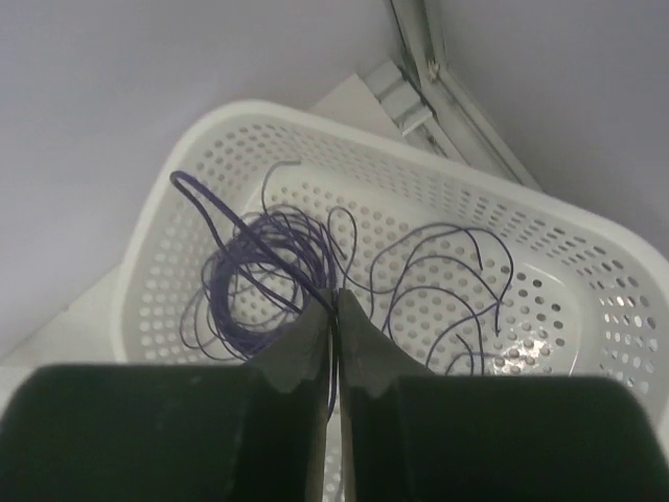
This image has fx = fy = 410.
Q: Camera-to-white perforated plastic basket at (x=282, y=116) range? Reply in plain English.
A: The range from the camera to the white perforated plastic basket at (x=282, y=116) is 30.2cm.
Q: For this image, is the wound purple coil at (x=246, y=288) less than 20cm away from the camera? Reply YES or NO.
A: NO.
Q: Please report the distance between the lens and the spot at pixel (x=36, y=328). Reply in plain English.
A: The depth of the spot at pixel (x=36, y=328) is 46.4cm.
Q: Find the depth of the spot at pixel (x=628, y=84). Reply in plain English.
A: The image puts the spot at pixel (x=628, y=84) at a depth of 17.3cm.
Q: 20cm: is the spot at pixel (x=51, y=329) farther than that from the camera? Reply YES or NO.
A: YES.
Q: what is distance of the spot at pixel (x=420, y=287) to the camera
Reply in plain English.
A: In this image, the depth of the spot at pixel (x=420, y=287) is roughly 33.1cm.
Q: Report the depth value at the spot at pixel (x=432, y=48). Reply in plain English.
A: Looking through the camera, the spot at pixel (x=432, y=48) is about 35.7cm away.
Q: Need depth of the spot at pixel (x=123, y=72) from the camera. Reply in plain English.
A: The camera sees the spot at pixel (x=123, y=72) at a depth of 25.9cm.
